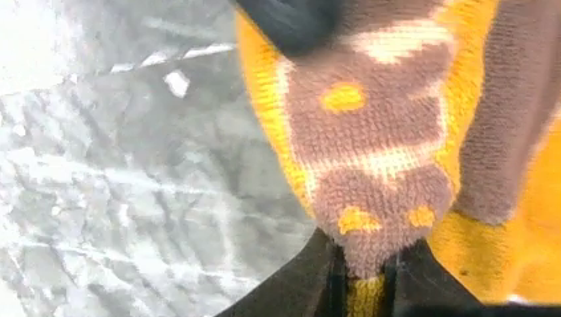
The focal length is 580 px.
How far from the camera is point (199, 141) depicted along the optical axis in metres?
0.208

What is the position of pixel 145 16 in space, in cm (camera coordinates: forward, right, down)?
(20.4, -4.4, -4.7)

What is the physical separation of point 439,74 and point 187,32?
11.4cm

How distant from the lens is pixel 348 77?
110 mm

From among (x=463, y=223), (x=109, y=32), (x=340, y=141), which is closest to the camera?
(x=340, y=141)

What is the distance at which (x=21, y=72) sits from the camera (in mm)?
210

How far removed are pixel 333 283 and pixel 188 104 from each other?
0.122 metres

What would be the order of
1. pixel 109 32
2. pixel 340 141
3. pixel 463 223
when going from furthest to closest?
pixel 109 32 → pixel 463 223 → pixel 340 141

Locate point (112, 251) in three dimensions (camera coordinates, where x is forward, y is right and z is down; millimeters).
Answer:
(216, -57, 32)

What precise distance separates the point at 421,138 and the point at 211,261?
0.403ft

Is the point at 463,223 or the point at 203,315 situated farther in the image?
the point at 203,315

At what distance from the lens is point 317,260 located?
0.105m

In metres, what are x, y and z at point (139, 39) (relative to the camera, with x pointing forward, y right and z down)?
(0.206, -0.046, -0.040)

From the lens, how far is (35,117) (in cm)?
21.1

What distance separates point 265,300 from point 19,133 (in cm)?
15.2

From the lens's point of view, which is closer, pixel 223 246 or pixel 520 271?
pixel 520 271

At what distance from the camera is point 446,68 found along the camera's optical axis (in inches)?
4.41

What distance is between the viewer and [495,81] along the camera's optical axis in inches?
6.67

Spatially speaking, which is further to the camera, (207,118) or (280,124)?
(207,118)

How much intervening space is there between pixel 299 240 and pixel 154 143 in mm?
60

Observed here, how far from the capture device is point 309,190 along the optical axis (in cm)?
11.3

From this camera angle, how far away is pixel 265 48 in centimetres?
11.4
